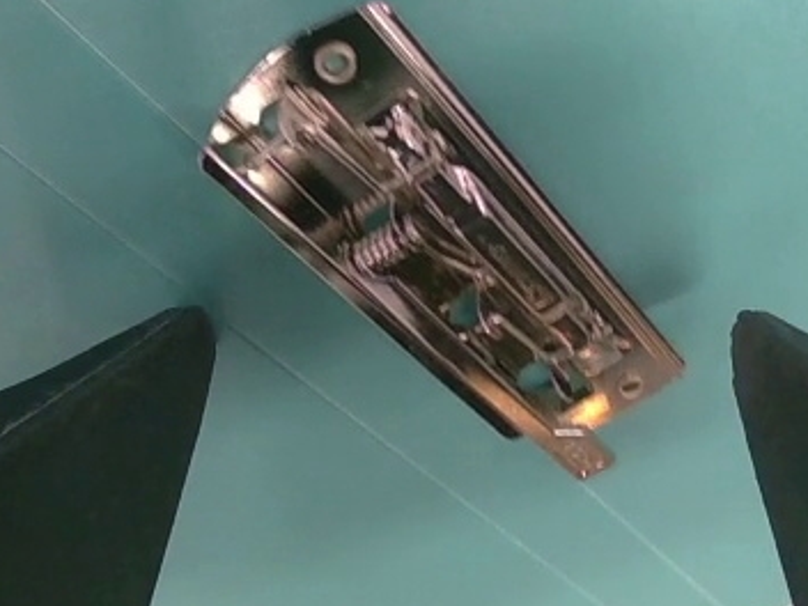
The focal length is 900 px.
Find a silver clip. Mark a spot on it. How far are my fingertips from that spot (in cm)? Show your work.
Where the fingertips would meet: pixel (467, 331), depth ≈ 14.9 cm
Silver clip: pixel (347, 143), depth ≈ 13.9 cm
Forward = object depth - fingertip depth = 13.9 - 14.9 = -1.0 cm
Right of the fingertips ≈ -1.8 cm
Down from the fingertips ≈ -3.0 cm
Distance = √(forward² + right² + down²) = √((-1.0)² + (-1.8)² + (-3.0)²) = 3.6 cm
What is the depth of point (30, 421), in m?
0.094
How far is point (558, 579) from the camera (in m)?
0.212
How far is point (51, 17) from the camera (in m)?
0.121
